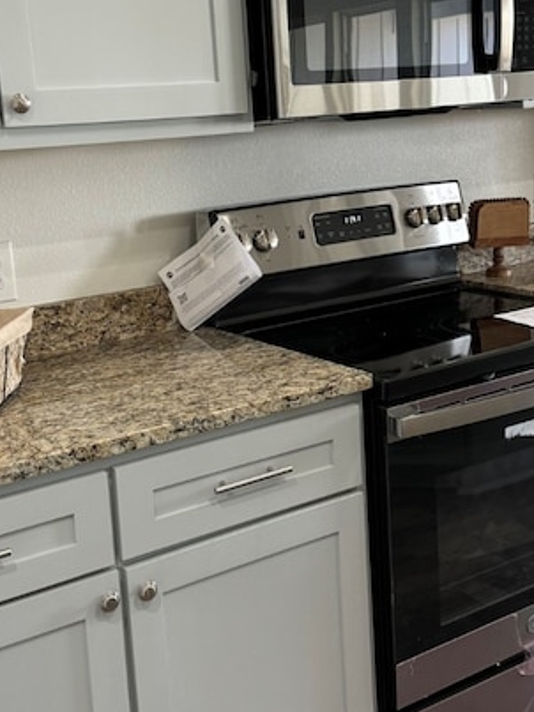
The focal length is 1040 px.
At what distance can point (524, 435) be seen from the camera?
6.57 ft

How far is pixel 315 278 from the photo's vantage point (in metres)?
2.31

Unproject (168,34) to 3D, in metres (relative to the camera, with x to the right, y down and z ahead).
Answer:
(-0.18, -0.58, 1.86)

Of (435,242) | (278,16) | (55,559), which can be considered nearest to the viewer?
(55,559)

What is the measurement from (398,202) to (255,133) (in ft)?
1.23

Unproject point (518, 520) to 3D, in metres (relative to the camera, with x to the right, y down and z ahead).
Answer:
(0.49, 0.32, 2.04)

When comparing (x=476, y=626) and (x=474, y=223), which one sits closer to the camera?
(x=476, y=626)

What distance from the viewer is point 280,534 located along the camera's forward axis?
177cm

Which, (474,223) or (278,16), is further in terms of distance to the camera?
(474,223)

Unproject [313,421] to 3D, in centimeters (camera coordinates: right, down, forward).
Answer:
(8, 11, 177)

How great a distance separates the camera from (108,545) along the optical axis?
5.25ft

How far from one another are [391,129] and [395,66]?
1.47 feet

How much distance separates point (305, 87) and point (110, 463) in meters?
0.83

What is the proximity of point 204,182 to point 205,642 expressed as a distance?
0.99m

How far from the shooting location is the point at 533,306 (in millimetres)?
2269

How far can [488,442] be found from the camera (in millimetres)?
1948

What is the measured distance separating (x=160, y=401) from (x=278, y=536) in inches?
12.0

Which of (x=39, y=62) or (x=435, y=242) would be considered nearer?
(x=39, y=62)

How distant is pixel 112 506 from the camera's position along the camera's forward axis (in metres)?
1.59

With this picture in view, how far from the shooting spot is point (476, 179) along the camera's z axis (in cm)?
270

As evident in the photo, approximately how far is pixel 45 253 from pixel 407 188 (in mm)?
859

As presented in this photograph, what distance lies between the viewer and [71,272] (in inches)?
83.5

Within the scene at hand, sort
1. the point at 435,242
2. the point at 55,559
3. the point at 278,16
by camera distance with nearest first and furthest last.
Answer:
the point at 55,559
the point at 278,16
the point at 435,242
